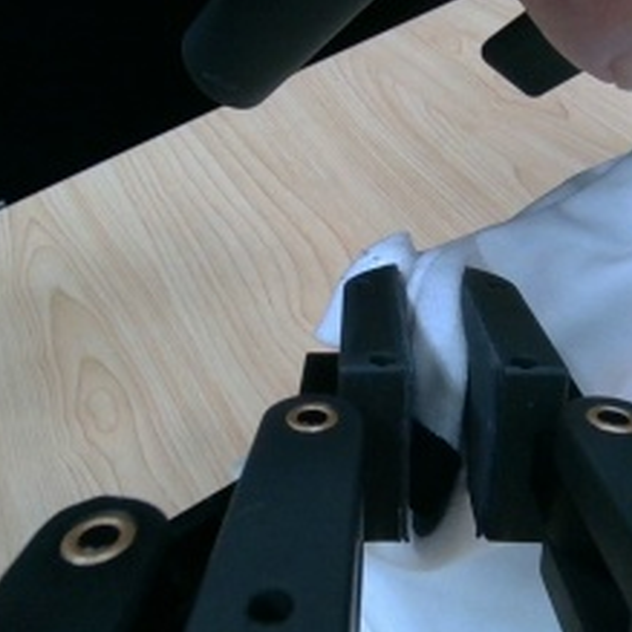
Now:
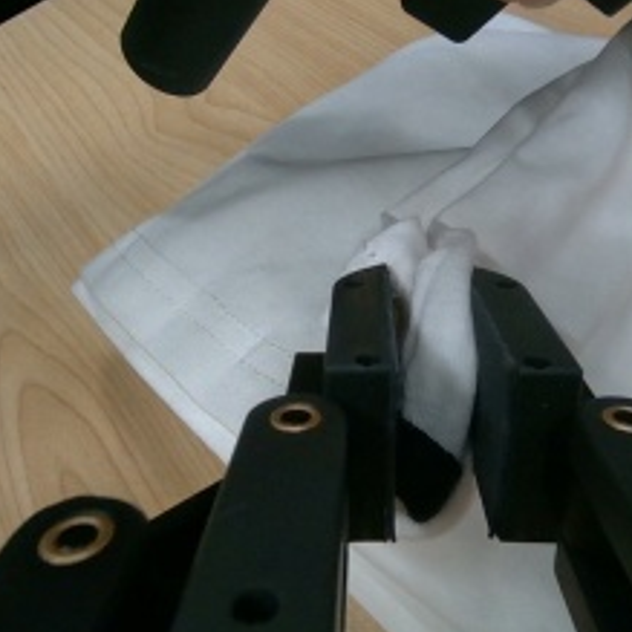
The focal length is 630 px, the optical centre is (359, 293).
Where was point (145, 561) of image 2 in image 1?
on the gripper
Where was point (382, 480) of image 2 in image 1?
on the gripper
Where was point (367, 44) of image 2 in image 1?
hidden
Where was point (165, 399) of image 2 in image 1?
out of view
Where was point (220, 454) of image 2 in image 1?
out of view
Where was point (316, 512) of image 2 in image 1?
on the gripper
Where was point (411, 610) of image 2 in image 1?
out of view
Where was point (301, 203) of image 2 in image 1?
hidden
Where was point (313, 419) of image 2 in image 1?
on the gripper
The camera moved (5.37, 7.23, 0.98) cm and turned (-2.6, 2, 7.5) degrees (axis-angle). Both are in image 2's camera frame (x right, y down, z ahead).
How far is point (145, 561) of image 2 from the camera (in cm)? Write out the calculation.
In image 1: it moves with the camera, so can't triangulate
Depth by eye ≈ 5.8 cm
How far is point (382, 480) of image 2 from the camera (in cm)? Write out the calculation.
In image 1: it moves with the camera, so can't triangulate
Depth by eye ≈ 7.7 cm
